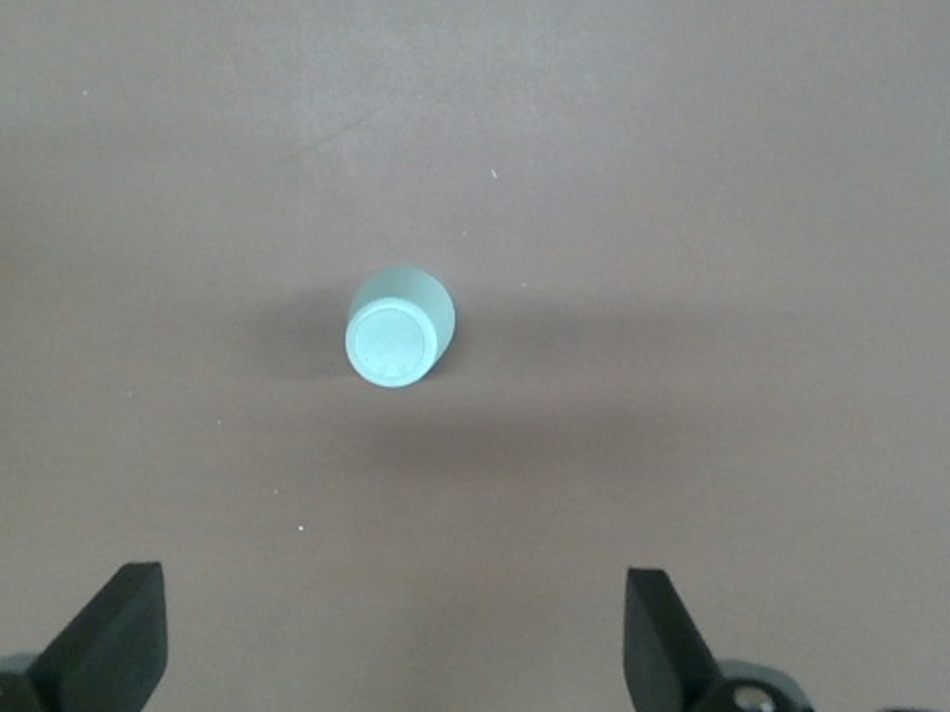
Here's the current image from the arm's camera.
alignment offset from the gripper's centerline to the mint cup @ (399, 328): Left 2.0 centimetres, up 0.8 centimetres
viewer distance to the mint cup @ (399, 328): 47.4 centimetres
